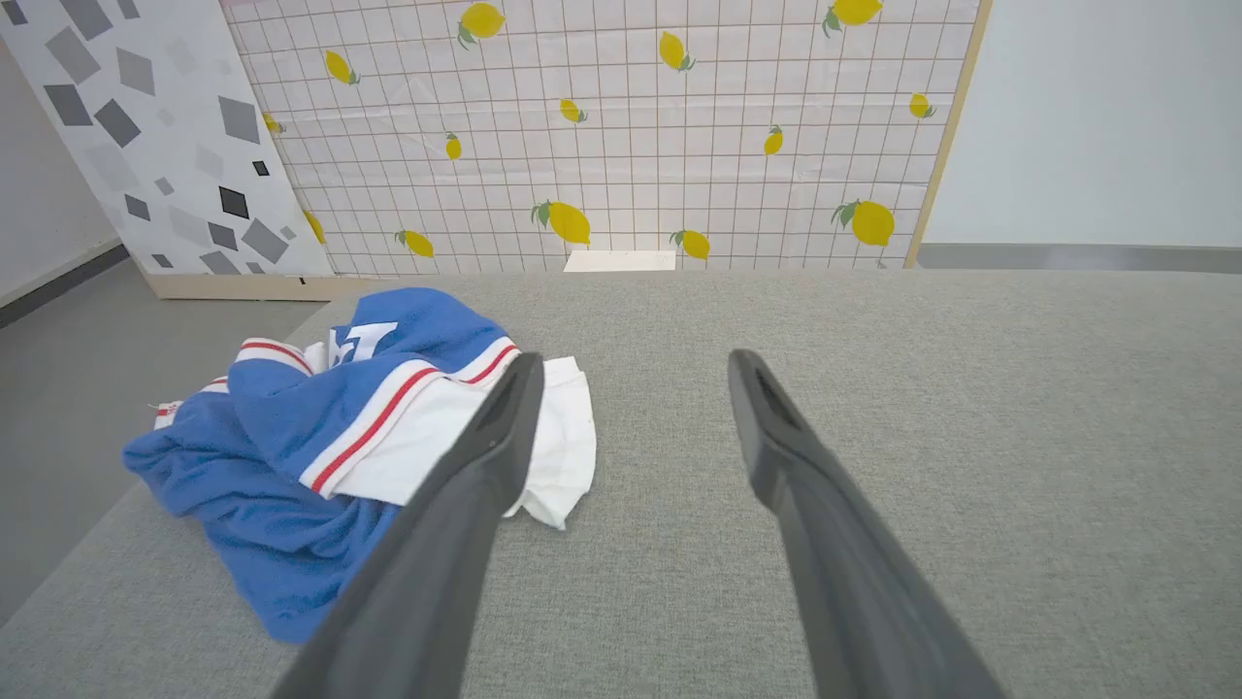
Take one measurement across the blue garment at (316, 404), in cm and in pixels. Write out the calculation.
Real size ≈ 16.8 cm
Edges: (214, 547), (401, 289)
Apparent size = √((401 - 214)² + (547 - 289)²) = 319 px
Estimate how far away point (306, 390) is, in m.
0.226
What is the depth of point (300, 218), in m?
1.009
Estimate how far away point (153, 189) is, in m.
1.008
